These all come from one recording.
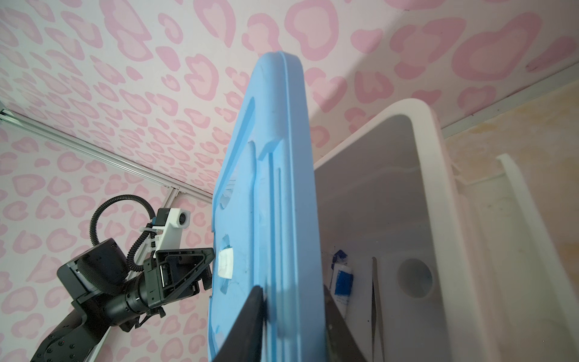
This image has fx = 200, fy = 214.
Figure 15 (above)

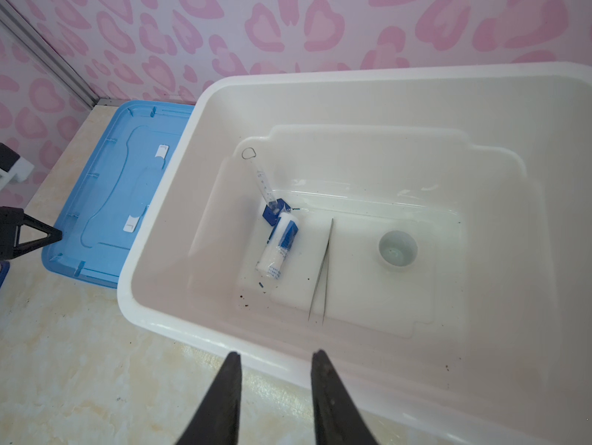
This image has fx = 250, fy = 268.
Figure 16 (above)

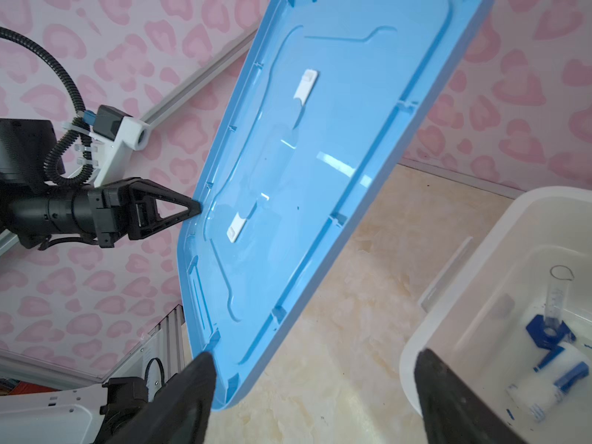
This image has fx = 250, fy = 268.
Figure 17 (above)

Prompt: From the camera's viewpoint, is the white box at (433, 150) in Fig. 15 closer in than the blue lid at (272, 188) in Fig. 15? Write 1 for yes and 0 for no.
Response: 0

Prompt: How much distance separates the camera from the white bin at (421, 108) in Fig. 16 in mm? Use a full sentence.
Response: Looking through the camera, the white bin at (421, 108) in Fig. 16 is about 234 mm away.

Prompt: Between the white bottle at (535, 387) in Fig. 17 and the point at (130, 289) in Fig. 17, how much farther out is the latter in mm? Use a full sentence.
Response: The camera's distance to the point at (130, 289) in Fig. 17 is greater than its distance to the white bottle at (535, 387) in Fig. 17 by 461 mm.

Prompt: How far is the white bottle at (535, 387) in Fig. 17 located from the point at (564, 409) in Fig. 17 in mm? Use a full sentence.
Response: From the white bottle at (535, 387) in Fig. 17 to the point at (564, 409) in Fig. 17 it is 39 mm.

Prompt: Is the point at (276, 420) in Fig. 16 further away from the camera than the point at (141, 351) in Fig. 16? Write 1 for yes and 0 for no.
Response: 0

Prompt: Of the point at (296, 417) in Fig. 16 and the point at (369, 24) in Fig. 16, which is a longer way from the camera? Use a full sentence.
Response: Between the point at (369, 24) in Fig. 16 and the point at (296, 417) in Fig. 16, the one that lies farther from the camera is the point at (369, 24) in Fig. 16.

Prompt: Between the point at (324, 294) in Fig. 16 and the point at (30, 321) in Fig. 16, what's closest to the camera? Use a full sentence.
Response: The nearer to the camera, of the point at (324, 294) in Fig. 16 and the point at (30, 321) in Fig. 16, is the point at (324, 294) in Fig. 16.

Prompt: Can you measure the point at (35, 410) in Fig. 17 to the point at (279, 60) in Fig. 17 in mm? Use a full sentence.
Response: Going straight from the point at (35, 410) in Fig. 17 to the point at (279, 60) in Fig. 17 covers 538 mm.

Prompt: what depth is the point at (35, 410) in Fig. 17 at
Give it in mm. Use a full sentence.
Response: The distance from the camera to the point at (35, 410) in Fig. 17 comes out to 367 mm.

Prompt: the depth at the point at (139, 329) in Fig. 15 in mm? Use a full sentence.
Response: The z-distance from the camera to the point at (139, 329) in Fig. 15 is 700 mm.

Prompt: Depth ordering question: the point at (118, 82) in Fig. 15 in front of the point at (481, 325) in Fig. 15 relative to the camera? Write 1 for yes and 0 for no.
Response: 0

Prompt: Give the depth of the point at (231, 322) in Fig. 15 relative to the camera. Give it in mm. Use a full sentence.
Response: From where the picture was taken, the point at (231, 322) in Fig. 15 is about 162 mm away.

